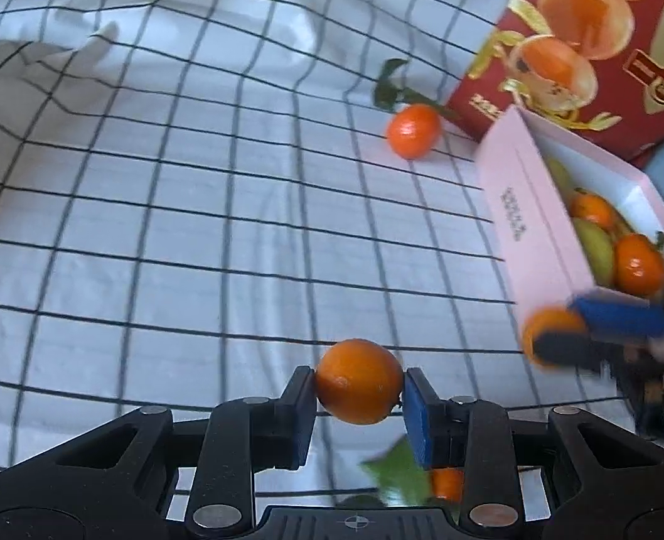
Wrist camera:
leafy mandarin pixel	(412, 129)
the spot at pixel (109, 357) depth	19.6 cm
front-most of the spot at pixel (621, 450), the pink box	the spot at pixel (621, 450)
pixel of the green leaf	(403, 476)
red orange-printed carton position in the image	(623, 9)
